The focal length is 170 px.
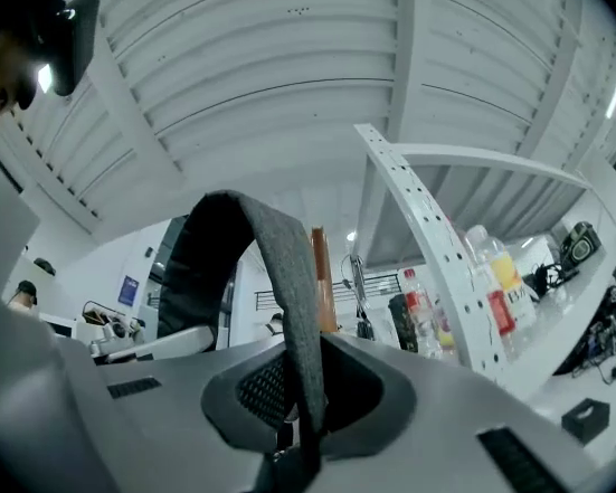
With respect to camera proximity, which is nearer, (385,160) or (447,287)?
(447,287)

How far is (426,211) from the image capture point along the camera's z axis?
191 millimetres

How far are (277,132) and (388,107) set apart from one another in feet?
2.838

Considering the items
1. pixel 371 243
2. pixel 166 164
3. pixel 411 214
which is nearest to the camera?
pixel 411 214

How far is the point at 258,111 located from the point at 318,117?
423mm

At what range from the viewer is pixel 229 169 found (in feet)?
4.010

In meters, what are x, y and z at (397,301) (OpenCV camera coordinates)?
(0.263, 0.164, 0.452)

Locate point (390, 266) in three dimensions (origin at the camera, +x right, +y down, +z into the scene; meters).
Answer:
(0.398, 0.099, 0.761)

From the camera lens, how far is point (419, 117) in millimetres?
1017

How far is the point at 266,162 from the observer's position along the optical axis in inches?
46.12

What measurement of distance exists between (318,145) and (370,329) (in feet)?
4.262

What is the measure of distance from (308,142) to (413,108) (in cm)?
80.6

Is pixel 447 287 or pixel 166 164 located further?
pixel 166 164

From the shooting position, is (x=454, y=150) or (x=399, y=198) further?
(x=454, y=150)

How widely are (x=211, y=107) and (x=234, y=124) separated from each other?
199 mm

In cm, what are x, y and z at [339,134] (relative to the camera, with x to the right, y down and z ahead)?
(23.8, -87.7, 116.4)

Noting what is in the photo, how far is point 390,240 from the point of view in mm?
592

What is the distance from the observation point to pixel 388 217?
0.473 meters

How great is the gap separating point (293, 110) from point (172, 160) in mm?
1049

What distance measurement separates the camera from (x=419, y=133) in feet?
3.712

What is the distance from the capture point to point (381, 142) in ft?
0.989

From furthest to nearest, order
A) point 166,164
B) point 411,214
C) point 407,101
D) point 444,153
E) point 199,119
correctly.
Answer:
point 166,164 → point 199,119 → point 407,101 → point 444,153 → point 411,214

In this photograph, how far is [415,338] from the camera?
375 mm
